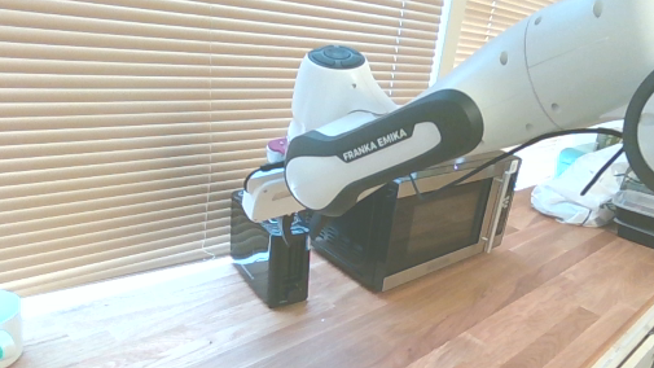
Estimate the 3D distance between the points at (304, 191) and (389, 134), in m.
0.13
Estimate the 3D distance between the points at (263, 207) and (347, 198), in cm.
21.6
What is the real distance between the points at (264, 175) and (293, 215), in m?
0.11
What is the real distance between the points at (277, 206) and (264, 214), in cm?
2.1
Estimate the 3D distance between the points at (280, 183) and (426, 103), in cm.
31.2
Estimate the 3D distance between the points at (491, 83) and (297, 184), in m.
0.24
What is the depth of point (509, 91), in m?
0.44
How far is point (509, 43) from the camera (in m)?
0.44
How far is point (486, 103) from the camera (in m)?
0.45
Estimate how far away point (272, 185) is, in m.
0.70
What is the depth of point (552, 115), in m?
0.44
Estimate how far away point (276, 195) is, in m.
0.72
